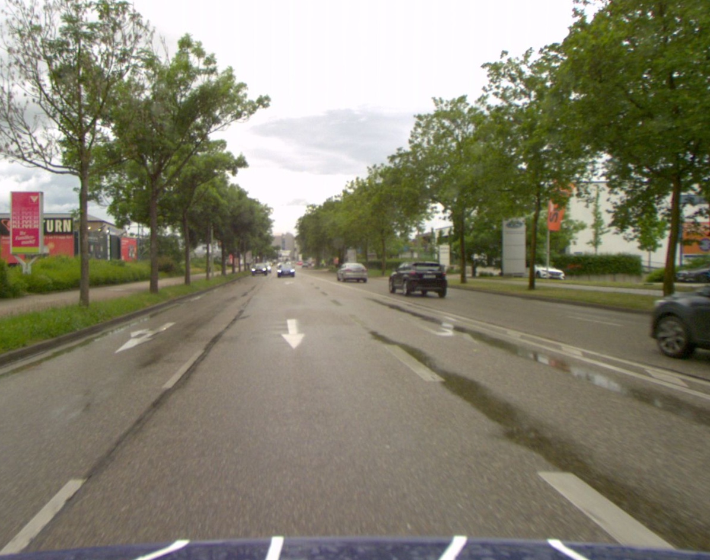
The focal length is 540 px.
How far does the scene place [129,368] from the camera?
27.8ft

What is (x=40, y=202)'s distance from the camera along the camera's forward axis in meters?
23.6

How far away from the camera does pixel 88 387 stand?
712 centimetres

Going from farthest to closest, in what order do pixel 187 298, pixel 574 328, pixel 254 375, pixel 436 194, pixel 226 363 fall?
1. pixel 436 194
2. pixel 187 298
3. pixel 574 328
4. pixel 226 363
5. pixel 254 375

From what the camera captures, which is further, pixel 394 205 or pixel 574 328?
pixel 394 205

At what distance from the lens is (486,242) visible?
47.6 m

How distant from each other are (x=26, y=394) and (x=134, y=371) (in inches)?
66.8

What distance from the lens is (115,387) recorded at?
23.5 ft

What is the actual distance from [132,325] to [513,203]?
22.4m

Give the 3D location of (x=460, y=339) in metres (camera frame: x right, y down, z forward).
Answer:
(2.06, 1.22, 11.61)

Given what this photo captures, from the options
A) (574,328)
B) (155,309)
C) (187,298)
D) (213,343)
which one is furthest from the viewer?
(187,298)

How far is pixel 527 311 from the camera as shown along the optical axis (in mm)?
18516

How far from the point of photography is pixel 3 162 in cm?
1212

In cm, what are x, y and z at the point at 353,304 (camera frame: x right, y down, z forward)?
(-24, 88, 2021)

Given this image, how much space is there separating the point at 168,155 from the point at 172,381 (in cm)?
1594

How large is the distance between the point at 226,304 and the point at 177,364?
12.3 meters

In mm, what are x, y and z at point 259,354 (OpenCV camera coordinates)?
(-1792, 1336, 9661)

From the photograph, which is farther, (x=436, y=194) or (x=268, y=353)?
(x=436, y=194)

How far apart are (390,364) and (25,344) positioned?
696 cm

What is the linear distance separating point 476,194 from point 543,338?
72.3 ft

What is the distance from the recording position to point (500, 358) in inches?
368

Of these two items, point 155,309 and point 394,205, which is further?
point 394,205

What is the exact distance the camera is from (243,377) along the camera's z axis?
7.78 meters
